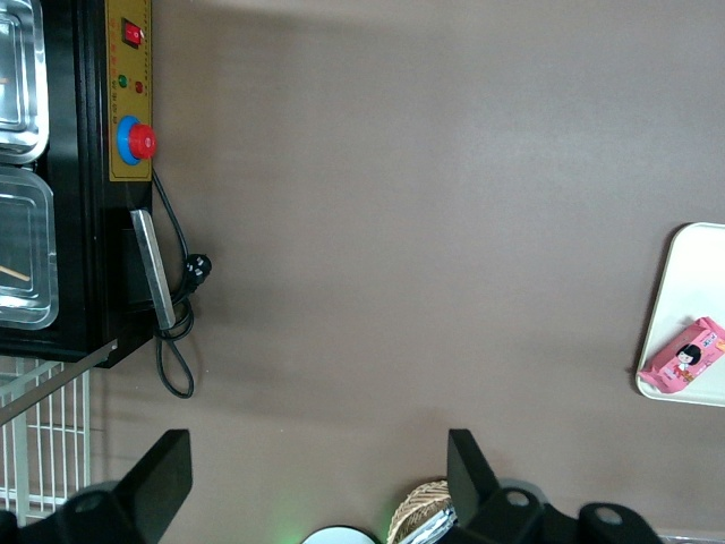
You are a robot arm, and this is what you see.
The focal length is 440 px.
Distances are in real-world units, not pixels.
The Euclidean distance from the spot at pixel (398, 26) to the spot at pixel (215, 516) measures 76.8 centimetres.
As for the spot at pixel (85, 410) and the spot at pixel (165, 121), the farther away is the spot at pixel (85, 410).
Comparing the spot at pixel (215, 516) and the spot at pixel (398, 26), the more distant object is the spot at pixel (215, 516).
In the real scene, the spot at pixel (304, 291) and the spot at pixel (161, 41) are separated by 36.9 centimetres, point to point.
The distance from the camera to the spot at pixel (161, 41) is 55.3 centimetres.
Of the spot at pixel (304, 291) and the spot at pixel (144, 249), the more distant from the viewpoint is the spot at pixel (304, 291).
